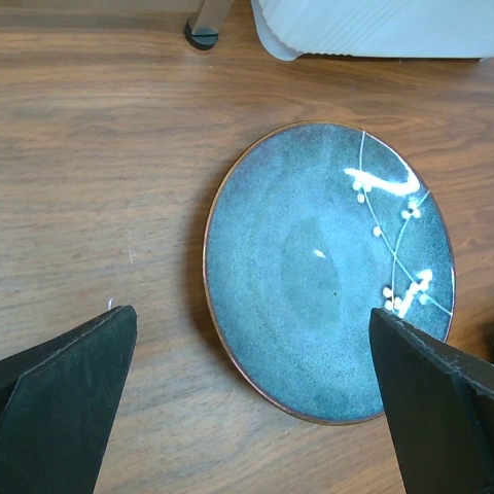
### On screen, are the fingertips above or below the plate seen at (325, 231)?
below

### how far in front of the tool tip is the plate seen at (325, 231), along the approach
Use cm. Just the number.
12.7

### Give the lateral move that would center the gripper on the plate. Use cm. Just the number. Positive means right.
+4.7

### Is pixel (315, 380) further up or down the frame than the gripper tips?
down

